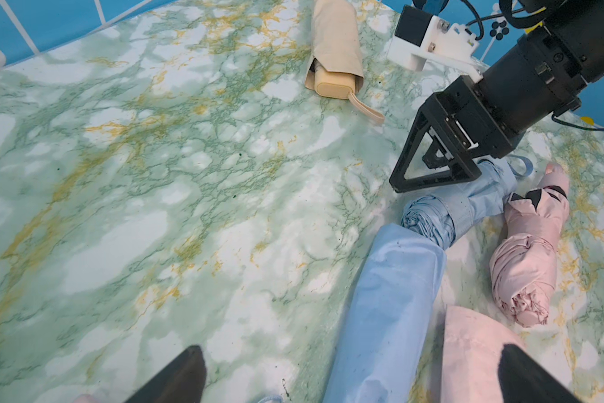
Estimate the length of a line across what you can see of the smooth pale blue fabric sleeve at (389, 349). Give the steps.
Physical size: about 6.1 cm
Endpoints: (340, 336), (419, 358)
Size in pixels = sqrt((419 - 340)^2 + (358 - 336)^2) = 82 px
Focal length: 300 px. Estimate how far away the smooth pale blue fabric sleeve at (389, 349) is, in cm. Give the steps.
Distance = focal length * physical size / size in pixels = 300 * 6.1 / 82 = 22.3 cm
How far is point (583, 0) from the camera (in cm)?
19.0
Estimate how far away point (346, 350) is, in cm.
22.0
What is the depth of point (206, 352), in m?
0.23
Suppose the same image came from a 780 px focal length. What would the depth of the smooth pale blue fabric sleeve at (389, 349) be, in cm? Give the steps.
Distance = focal length * physical size / size in pixels = 780 * 6.1 / 82 = 58.0 cm
